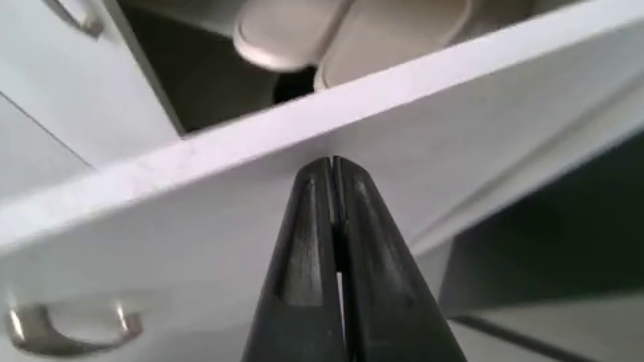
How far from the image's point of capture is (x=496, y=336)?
0.947 m

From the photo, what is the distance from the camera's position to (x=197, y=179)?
0.140m

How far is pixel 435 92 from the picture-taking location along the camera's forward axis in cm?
14.9

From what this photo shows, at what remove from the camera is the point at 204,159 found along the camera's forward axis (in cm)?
14.1

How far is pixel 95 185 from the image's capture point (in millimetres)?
135

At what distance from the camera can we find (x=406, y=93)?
14.9cm

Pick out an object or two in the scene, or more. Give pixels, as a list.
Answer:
- open door (210, 250)
- door handle (56, 348)
- beige slippers (342, 11)
